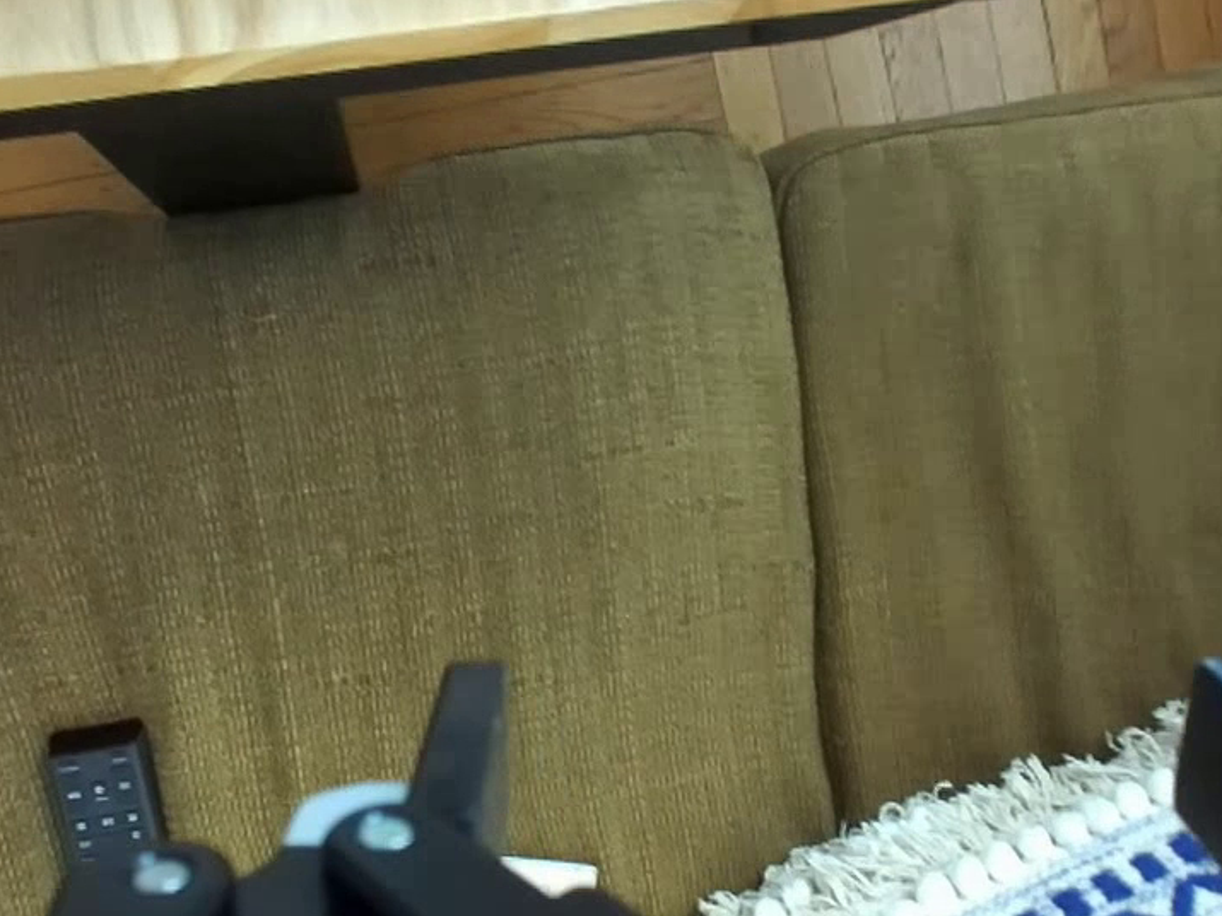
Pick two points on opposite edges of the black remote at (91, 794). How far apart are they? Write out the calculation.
True span: about 5.1 cm
Opposite edges: (52, 802), (156, 783)
Span in the image = sqrt((156 - 52)^2 + (802 - 783)^2) = 106 px
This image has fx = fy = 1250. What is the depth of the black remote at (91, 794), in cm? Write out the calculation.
Depth = focal length * true span / span in the image = 1250 * 5.1 / 106 = 60.1 cm
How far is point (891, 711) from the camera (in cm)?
69.4
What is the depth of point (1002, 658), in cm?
69.8
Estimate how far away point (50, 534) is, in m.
0.609
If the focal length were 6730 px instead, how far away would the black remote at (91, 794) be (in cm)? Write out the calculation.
Depth = focal length * true span / span in the image = 6730 * 5.1 / 106 = 323.8 cm
